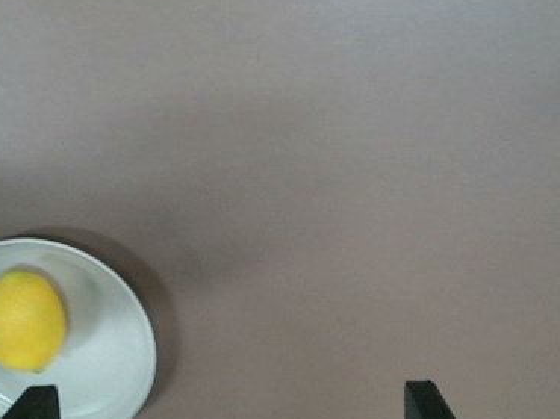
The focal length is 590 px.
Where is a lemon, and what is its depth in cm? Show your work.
Pixel: (21, 325)
Edges: (21, 271), (21, 369)
Apparent size = 369 - 271 = 98 px
Actual size: about 7.8 cm
Depth = focal length * actual size / apparent size = 590 * 7.8 / 98 = 47.0 cm
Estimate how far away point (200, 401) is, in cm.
52.6
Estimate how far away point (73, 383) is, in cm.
51.4
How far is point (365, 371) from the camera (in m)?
0.515
